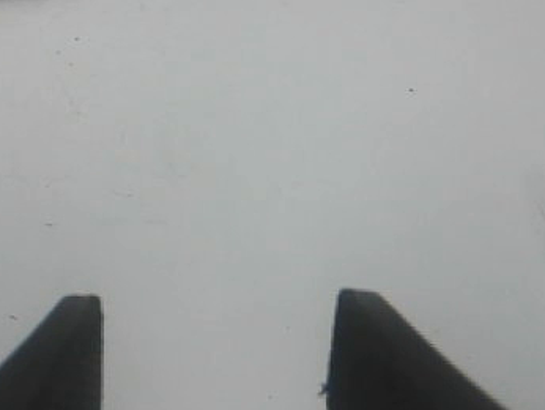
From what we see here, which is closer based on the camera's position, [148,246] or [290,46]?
[148,246]

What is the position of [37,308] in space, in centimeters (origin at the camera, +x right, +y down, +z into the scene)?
(-11.7, 5.1, 38.9)

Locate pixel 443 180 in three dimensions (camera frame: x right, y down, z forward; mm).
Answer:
(95, -14, 447)

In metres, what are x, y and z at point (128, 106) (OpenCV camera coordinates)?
(-0.087, -0.059, 0.468)

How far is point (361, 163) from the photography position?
0.452 m

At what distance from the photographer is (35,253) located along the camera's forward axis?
15.99 inches

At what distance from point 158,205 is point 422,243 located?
14.2 centimetres

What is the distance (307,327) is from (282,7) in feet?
0.775

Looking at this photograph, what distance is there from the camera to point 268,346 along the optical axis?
0.384 metres

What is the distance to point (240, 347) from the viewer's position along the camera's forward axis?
1.256 ft

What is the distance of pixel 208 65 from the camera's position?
19.34 inches

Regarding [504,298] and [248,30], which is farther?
[248,30]

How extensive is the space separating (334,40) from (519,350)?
22.5cm

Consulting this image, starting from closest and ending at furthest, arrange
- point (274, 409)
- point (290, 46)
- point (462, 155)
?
1. point (274, 409)
2. point (462, 155)
3. point (290, 46)

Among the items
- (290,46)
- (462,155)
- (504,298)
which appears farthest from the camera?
(290,46)

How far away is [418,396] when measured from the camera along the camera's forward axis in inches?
3.53

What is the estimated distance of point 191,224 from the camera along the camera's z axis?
42.1 centimetres

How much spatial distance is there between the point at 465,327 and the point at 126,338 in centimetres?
16.4

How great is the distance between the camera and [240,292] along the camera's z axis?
0.400 m

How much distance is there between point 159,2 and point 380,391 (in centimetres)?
46.4

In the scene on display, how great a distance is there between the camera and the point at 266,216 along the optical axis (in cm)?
42.7

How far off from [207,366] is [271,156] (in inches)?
5.14

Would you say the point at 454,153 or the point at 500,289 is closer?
the point at 500,289
